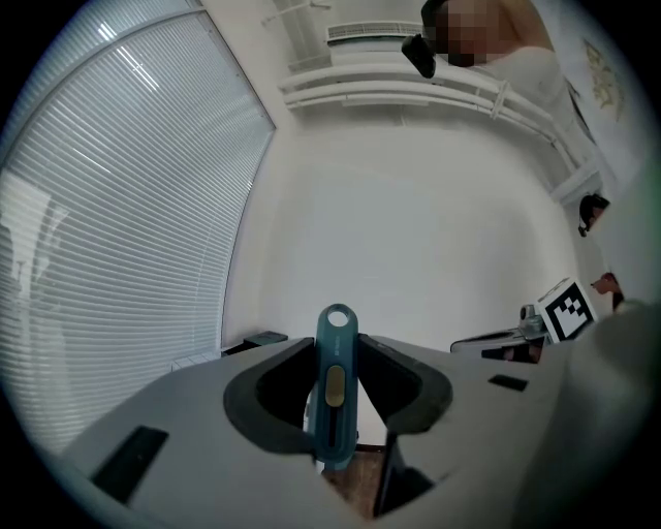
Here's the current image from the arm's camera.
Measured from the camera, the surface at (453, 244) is 75.7 centimeters away.
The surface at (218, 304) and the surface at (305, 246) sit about 57.7 centimeters from each other.
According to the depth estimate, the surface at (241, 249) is 78.3 centimeters from the camera.
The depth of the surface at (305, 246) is 94.3 centimeters.
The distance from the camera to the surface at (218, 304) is 66.1 centimeters.
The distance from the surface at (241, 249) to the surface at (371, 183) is 88.7 centimeters.
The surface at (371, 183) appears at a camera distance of 93.1 centimeters.
